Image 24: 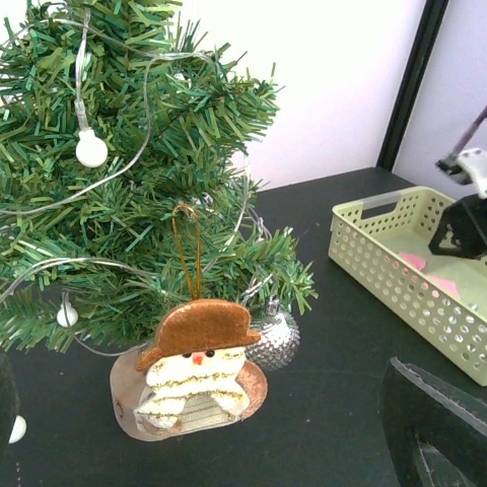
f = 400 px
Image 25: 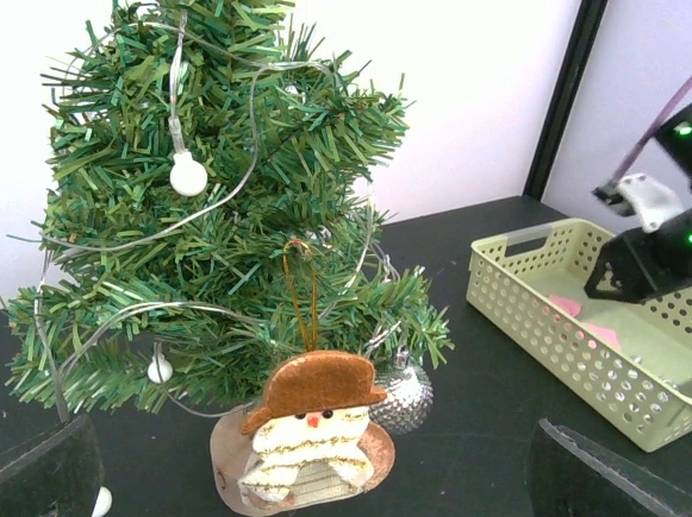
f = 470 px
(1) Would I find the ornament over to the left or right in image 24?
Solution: left
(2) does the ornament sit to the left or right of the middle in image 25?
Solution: left
